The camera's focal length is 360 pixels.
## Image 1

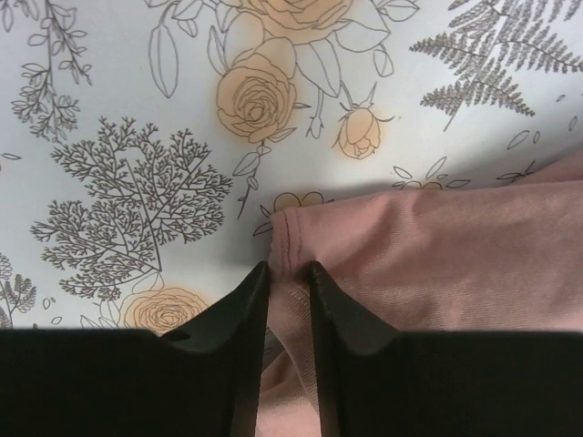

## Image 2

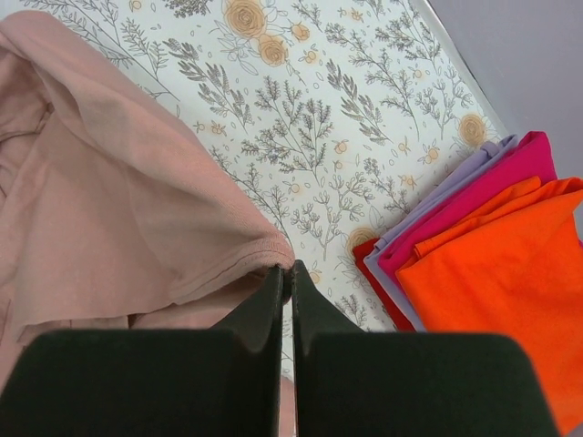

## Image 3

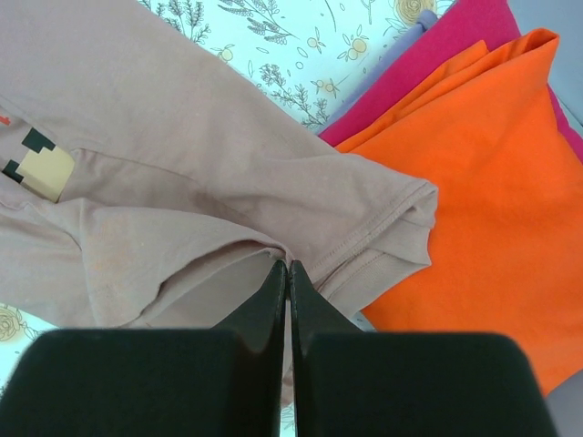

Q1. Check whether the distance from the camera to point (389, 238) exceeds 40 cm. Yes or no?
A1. no

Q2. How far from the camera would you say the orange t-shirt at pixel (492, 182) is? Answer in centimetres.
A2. 23.2 cm

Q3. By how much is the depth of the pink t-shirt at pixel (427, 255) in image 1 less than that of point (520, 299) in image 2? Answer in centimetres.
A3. 18.2 cm

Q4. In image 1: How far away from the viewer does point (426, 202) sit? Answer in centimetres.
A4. 14.0 cm

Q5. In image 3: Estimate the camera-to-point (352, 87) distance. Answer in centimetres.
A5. 31.0 cm

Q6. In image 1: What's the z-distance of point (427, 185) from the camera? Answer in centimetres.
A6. 14.8 cm

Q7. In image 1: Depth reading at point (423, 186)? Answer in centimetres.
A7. 14.8 cm

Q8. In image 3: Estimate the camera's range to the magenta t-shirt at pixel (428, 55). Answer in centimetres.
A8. 23.6 cm

